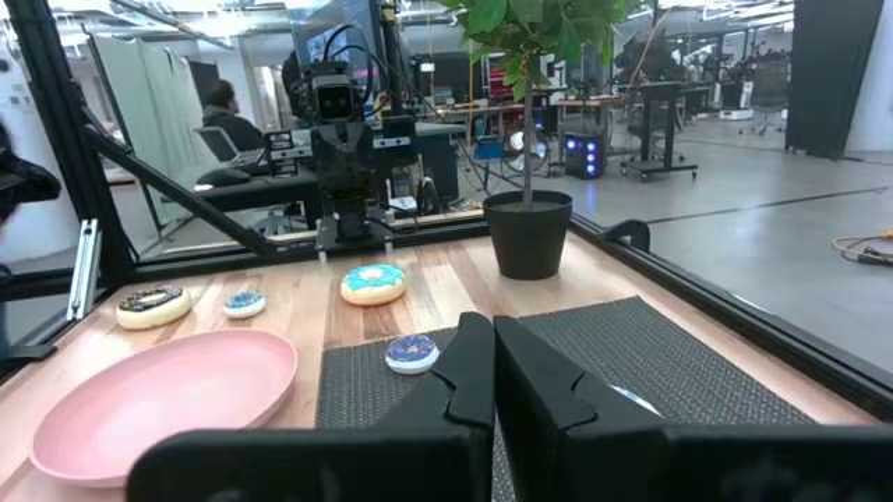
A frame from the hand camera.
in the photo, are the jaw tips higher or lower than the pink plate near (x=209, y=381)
higher

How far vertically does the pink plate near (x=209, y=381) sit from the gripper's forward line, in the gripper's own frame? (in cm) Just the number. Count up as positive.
-20.1

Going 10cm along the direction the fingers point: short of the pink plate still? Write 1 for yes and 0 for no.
1

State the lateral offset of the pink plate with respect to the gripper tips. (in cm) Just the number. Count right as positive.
-23.2

